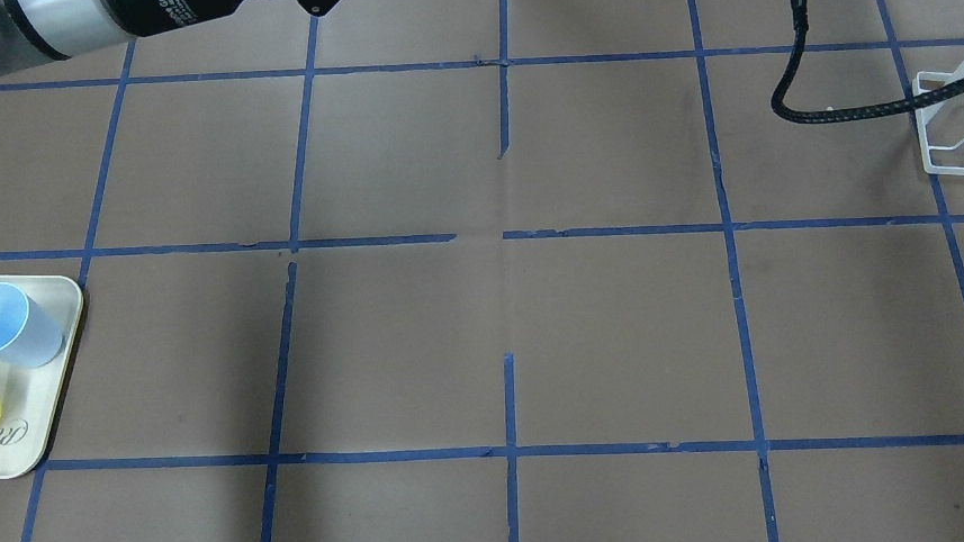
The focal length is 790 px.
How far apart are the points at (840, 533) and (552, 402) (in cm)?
29.5
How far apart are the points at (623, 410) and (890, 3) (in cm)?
62.8
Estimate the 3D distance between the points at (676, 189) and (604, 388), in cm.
24.9
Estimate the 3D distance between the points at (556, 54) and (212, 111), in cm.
43.6
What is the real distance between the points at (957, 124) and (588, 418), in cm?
54.8
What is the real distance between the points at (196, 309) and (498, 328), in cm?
33.5
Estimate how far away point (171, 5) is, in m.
0.43
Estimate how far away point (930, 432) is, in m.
0.77
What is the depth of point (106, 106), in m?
0.99
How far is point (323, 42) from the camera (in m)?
1.01
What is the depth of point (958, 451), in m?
0.77
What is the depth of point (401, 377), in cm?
82.6
